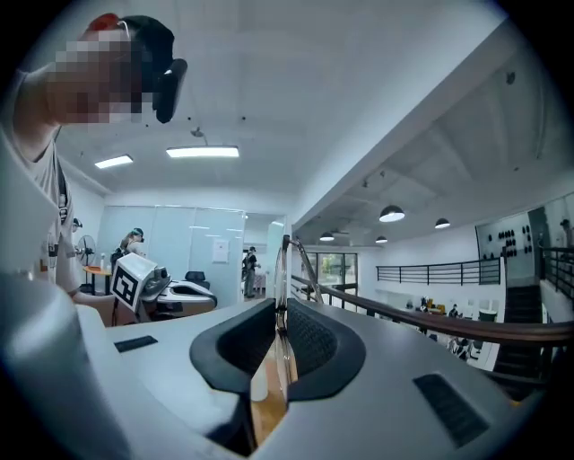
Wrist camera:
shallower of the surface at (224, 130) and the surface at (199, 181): the surface at (224, 130)
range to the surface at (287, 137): 2.43 metres
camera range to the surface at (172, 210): 2.62 metres
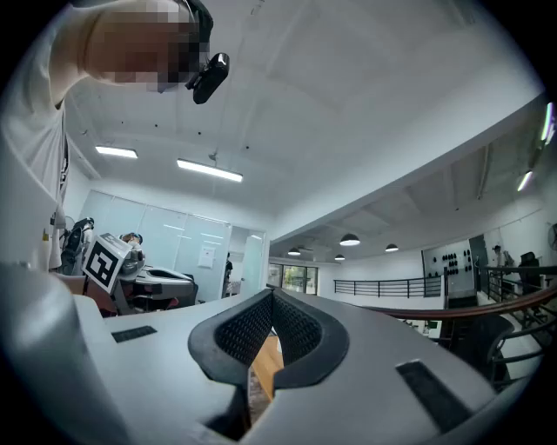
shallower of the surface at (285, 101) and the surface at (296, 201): the surface at (285, 101)
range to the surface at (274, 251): 6.22 metres
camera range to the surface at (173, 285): 0.19 metres
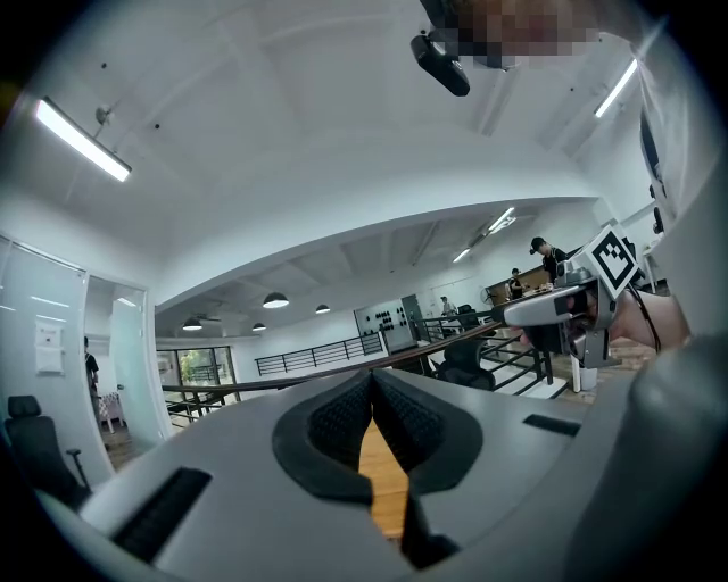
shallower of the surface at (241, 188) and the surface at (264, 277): the surface at (241, 188)
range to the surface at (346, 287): 7.67 metres
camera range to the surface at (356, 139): 1.88 metres
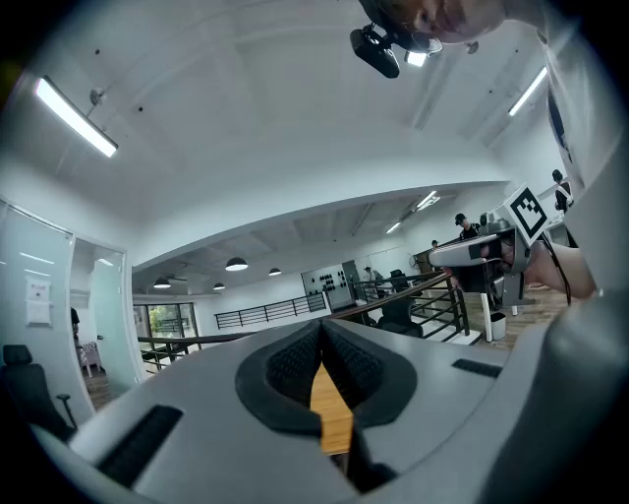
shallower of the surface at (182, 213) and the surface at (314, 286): the surface at (182, 213)
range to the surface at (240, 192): 1.81 metres
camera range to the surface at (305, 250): 7.74 metres
